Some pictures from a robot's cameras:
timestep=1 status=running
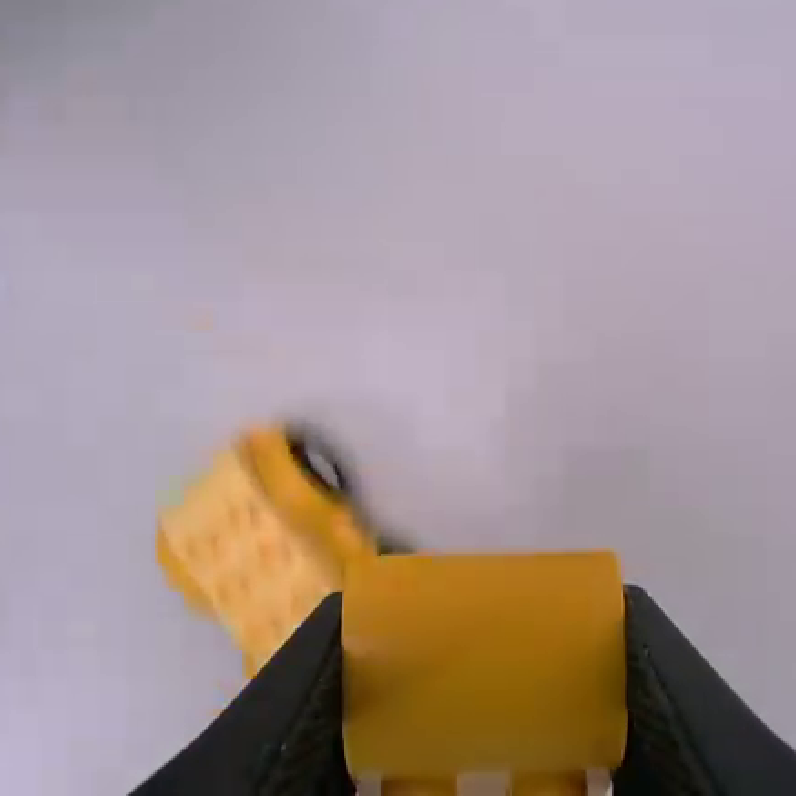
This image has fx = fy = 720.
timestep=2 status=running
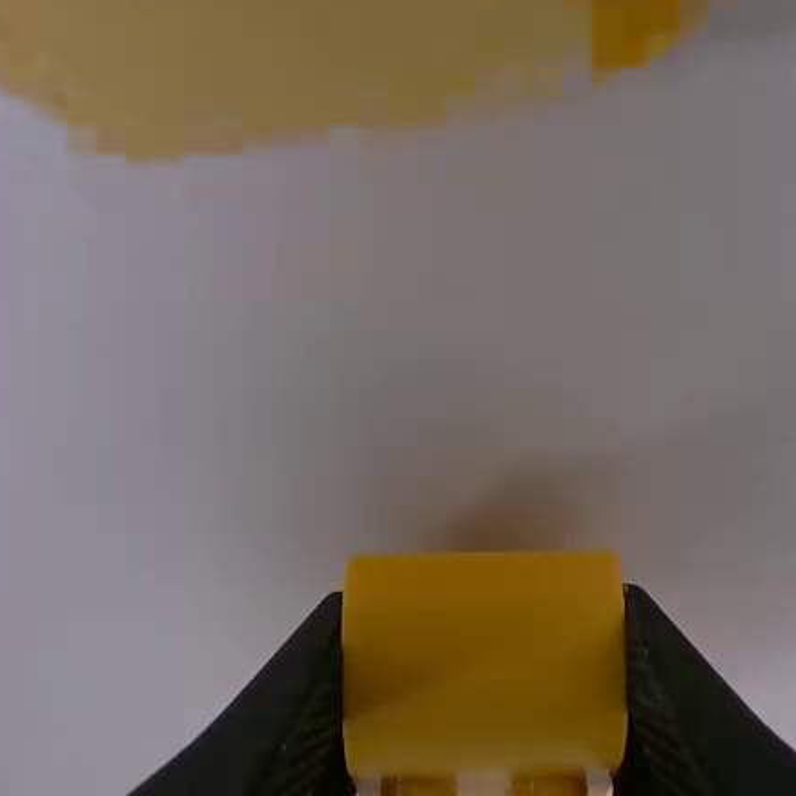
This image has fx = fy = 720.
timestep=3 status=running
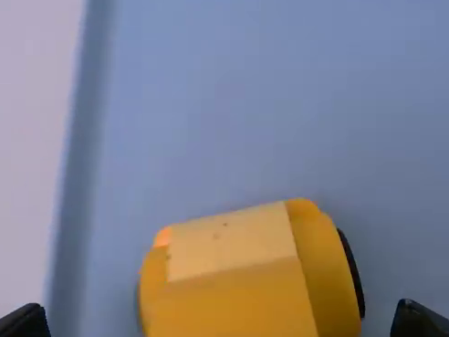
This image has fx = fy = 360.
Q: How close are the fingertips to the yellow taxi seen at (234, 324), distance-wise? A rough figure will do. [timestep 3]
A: 19 mm
